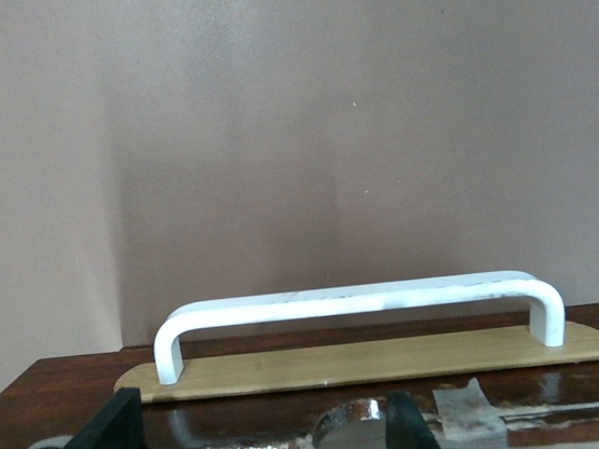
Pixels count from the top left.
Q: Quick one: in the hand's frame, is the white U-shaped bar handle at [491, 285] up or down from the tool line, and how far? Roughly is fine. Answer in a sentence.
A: The TCP, moving up or down in the end effector's frame to center on the white U-shaped bar handle at [491, 285], needs to go 4 centimeters up.
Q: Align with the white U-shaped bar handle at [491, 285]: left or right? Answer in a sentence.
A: In this image, the white U-shaped bar handle at [491, 285] sits on the gripper's right.
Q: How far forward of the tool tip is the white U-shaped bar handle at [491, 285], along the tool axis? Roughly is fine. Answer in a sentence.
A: In the gripper's forward direction, the gap from the tips to the white U-shaped bar handle at [491, 285] measures 4 centimeters.
